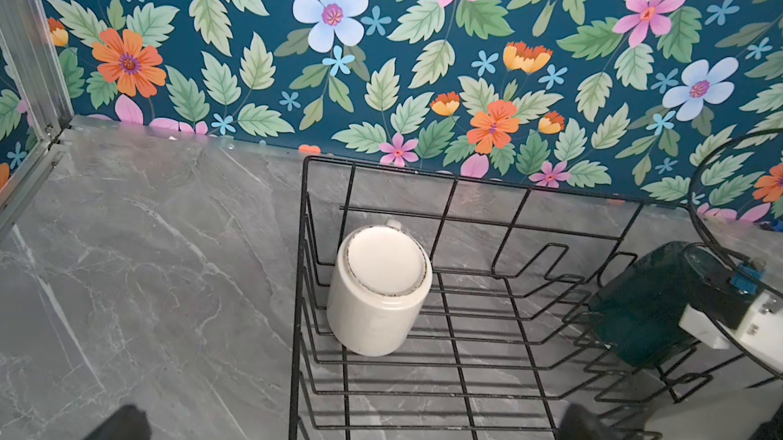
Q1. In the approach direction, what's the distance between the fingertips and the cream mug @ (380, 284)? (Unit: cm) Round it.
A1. 21

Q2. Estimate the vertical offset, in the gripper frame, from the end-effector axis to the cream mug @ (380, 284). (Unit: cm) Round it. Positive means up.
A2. -13

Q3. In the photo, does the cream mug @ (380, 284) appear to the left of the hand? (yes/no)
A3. No.

